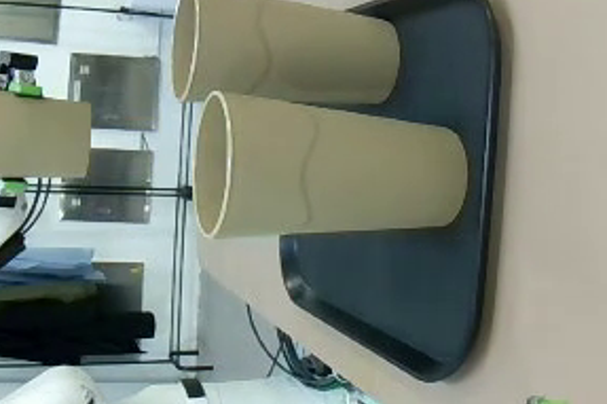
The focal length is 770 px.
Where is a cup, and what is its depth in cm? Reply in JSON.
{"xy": [240, 41], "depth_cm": 50.3}
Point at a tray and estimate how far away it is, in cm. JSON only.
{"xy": [405, 292], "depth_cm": 54.5}
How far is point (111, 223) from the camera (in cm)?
416.7
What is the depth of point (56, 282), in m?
3.939
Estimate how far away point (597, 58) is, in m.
0.367
